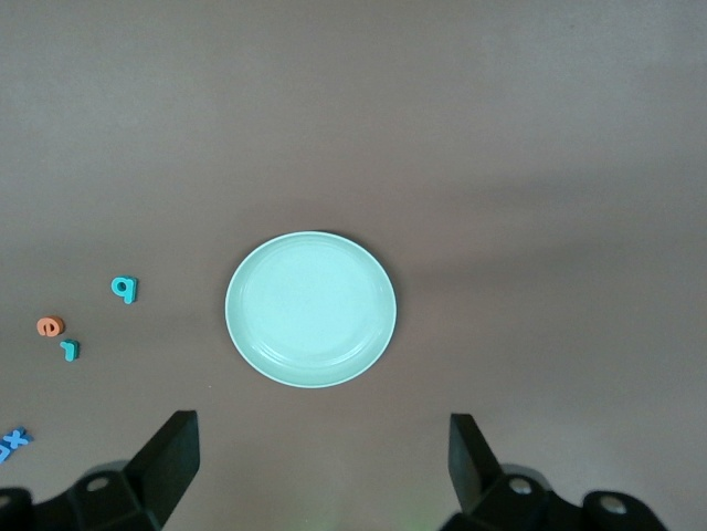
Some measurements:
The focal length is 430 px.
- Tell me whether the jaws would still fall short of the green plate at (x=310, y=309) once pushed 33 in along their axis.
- no
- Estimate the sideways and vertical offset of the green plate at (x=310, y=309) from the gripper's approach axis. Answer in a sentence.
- Aligning the claw with the green plate at (x=310, y=309) in the end effector's frame takes 1.6 in to the left and 1.3 in down.
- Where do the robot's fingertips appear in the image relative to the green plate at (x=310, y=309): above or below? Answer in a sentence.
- In the image, the robot's fingertips are below the green plate at (x=310, y=309).
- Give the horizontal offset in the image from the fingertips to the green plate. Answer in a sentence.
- Taken left-right from the claw, the green plate is located 1.6 in to the left.
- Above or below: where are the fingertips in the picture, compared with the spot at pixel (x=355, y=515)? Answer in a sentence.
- In the picture, the fingertips are above the spot at pixel (x=355, y=515).
